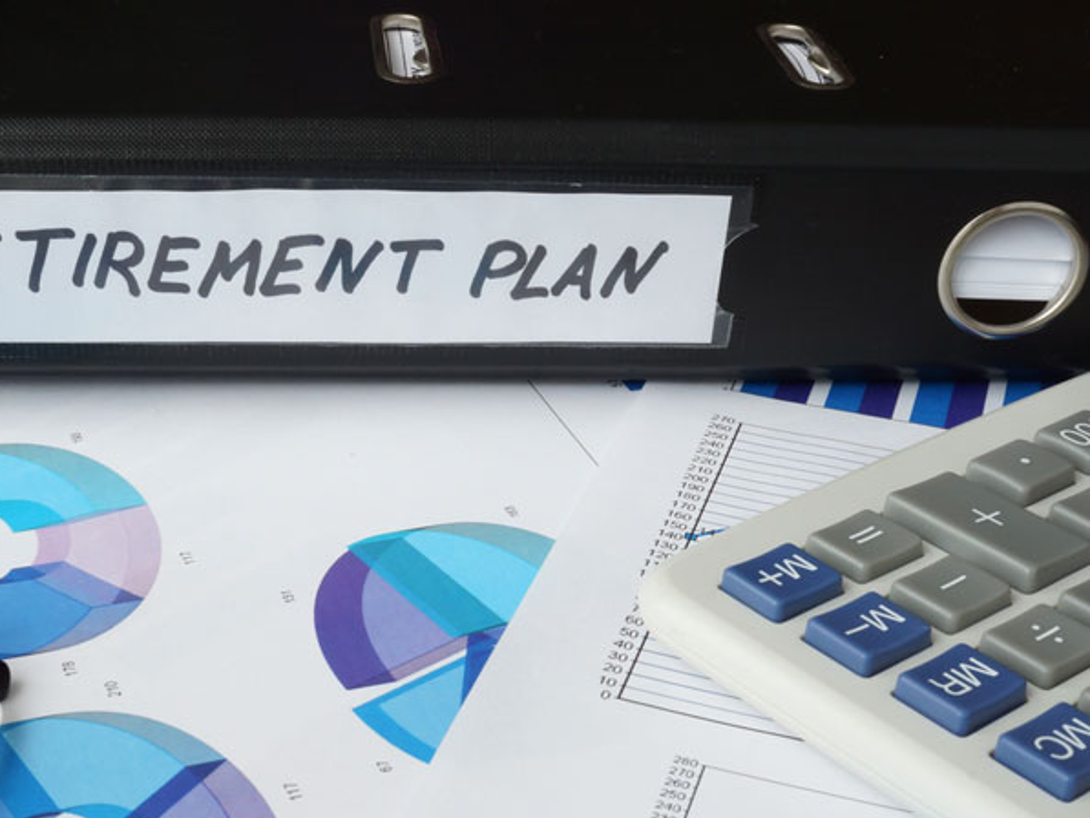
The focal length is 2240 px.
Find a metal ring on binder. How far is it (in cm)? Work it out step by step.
Position in the image: (1050, 304)
Edge pixels: (943, 309), (1081, 234)
Size in the image = √((1081 − 943)² + (309 − 234)²) = 157 px
True size ≈ 2.8 cm
Depth = focal length × true size ÷ size in the image = 2240 × 2.8 ÷ 157 = 39.9 cm
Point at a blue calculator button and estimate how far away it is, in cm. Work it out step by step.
Position in the image: (961, 689)
Edge pixels: (893, 689), (1025, 691)
Size in the image = √((1025 − 893)² + (691 − 689)²) = 132 px
True size ≈ 1.9 cm
Depth = focal length × true size ÷ size in the image = 2240 × 1.9 ÷ 132 = 32.2 cm
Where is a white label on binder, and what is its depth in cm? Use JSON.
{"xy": [294, 269], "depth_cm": 39.4}
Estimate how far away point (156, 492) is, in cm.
38.6
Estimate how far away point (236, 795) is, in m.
0.331
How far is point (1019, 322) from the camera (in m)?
0.406
